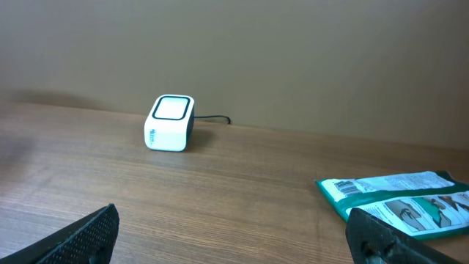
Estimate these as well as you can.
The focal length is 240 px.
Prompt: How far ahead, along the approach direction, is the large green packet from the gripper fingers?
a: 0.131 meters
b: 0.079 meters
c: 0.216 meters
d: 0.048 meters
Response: c

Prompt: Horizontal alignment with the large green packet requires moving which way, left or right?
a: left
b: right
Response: b

